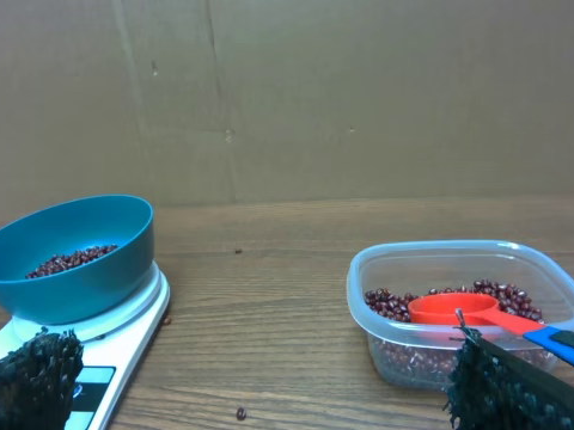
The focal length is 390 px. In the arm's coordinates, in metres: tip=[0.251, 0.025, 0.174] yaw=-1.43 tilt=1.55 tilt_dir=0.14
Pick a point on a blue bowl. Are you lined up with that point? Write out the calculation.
Blue bowl: pixel (62, 298)
Where the gripper would land if it went straight down: below the picture
Offset right in the picture ≈ -0.183 m
Offset up in the picture ≈ 0.183 m
Picture right, in the arm's axes = (cos(yaw), sin(yaw)) = (cos(-1.43), sin(-1.43)) = (0.140, -0.990)
Picture up, in the arm's axes = (-sin(yaw), cos(yaw)) = (0.990, 0.140)
Move = offset right × picture right + offset up × picture up = -0.183 × (0.140, -0.990) + 0.183 × (0.990, 0.140) = (0.156, 0.207) m
Target = tip + move = (0.251, 0.025) + (0.156, 0.207) = (0.407, 0.232) m
Length of the move = √(0.156² + 0.207²) = 0.259 m
Lined up (within 0.02 m)? 0.259 ≥ 0.02, so no
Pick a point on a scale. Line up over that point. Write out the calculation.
Scale: pixel (115, 335)
Where the gripper would land if it went straight down: below the picture
Offset right in the picture ≈ -0.158 m
Offset up in the picture ≈ 0.194 m
Picture right, in the arm's axes = (cos(yaw), sin(yaw)) = (cos(-1.43), sin(-1.43)) = (0.140, -0.990)
Picture up, in the arm's axes = (-sin(yaw), cos(yaw)) = (0.990, 0.140)
Move = offset right × picture right + offset up × picture up = -0.158 × (0.140, -0.990) + 0.194 × (0.990, 0.140) = (0.170, 0.184) m
Target = tip + move = (0.251, 0.025) + (0.170, 0.184) = (0.421, 0.209) m
Length of the move = √(0.170² + 0.184²) = 0.251 m
Already lined up (within 0.02 m)? 0.251 ≥ 0.02, so no
